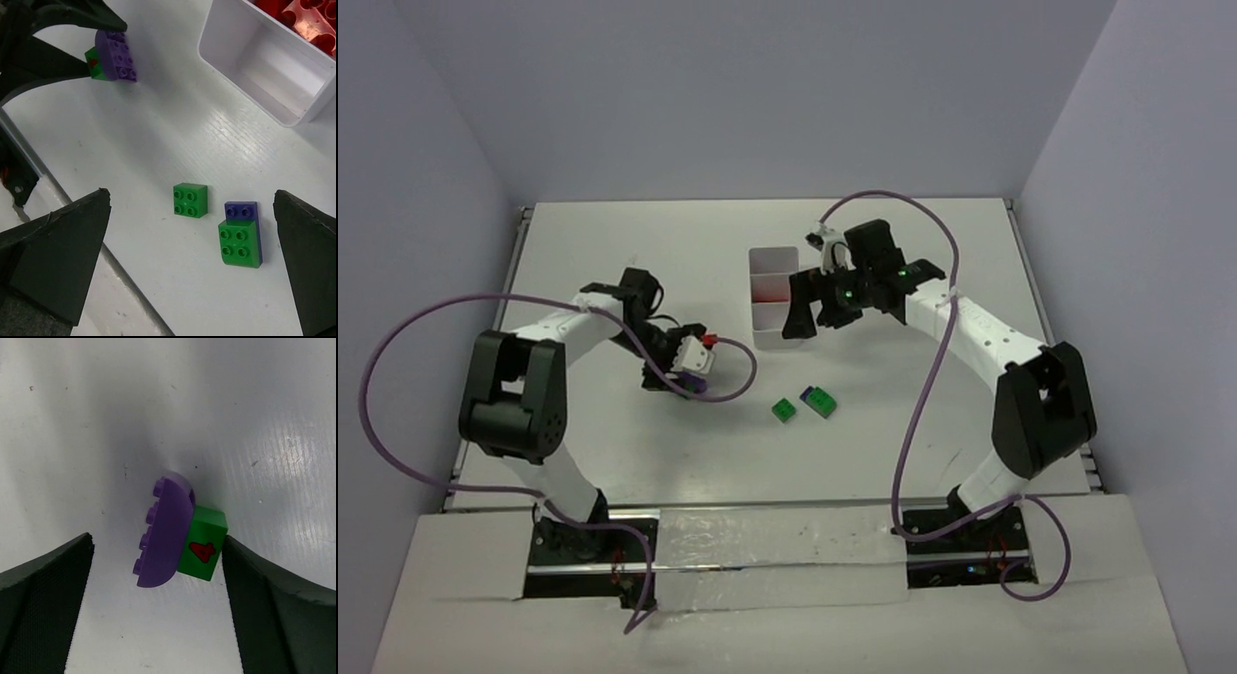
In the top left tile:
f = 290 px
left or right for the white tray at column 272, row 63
right

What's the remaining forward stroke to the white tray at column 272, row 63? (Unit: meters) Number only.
0.149

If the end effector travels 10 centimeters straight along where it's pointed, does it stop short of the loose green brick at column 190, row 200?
no

